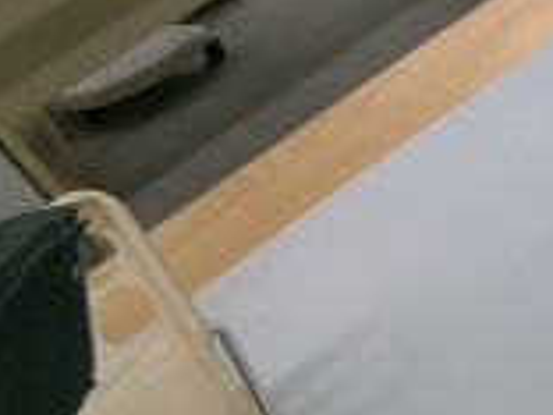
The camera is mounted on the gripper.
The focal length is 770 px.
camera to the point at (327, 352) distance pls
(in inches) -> Roughly 12.1 inches
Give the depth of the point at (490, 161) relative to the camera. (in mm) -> Roughly 341 millimetres
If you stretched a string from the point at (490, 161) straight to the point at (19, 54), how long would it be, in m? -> Roughly 1.141 metres
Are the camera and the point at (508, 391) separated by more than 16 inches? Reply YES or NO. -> NO
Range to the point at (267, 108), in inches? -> Roughly 66.3 inches
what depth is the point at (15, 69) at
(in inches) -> Roughly 52.6 inches
